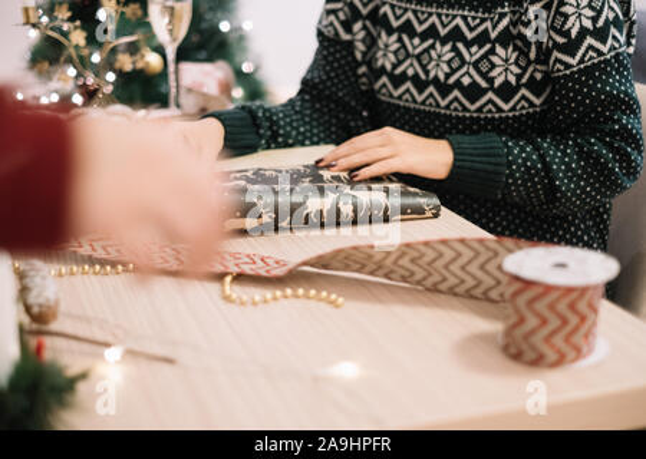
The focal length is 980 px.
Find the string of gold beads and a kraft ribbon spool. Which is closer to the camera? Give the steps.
String of gold beads: pixel (279, 294), depth ≈ 84.3 cm
Kraft ribbon spool: pixel (554, 303), depth ≈ 71.7 cm
Comparison: 71.7 < 84.3
Closer to the camera: kraft ribbon spool
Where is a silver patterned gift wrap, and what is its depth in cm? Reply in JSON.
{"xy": [320, 200], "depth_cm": 100.0}
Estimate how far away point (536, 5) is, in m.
1.21
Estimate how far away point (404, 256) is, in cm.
84.8
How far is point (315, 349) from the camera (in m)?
0.76
